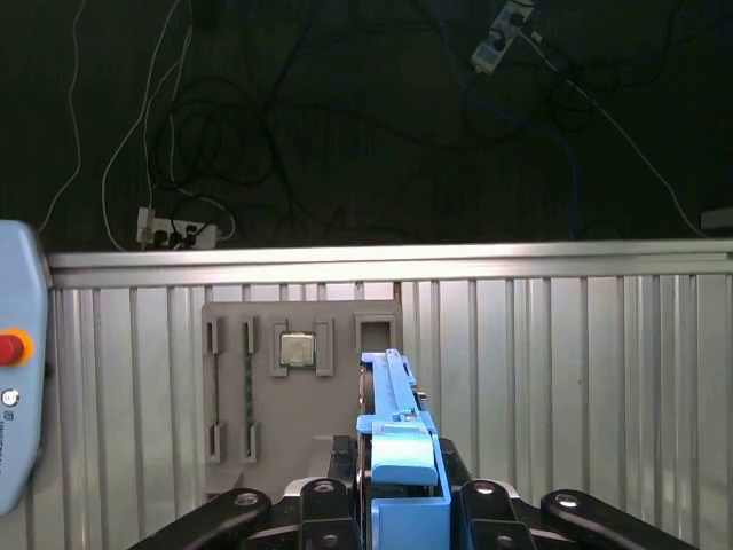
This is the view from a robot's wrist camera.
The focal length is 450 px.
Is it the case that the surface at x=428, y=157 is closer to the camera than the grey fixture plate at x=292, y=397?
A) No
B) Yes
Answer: A
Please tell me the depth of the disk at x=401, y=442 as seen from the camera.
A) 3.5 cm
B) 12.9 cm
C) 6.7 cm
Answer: B
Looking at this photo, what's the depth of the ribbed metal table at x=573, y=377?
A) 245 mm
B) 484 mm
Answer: B
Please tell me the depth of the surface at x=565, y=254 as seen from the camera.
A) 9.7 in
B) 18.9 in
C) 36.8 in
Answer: B
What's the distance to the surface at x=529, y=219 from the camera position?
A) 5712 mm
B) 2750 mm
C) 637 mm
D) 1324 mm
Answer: D
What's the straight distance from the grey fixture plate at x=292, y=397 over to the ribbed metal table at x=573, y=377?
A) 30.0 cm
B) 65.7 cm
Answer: A
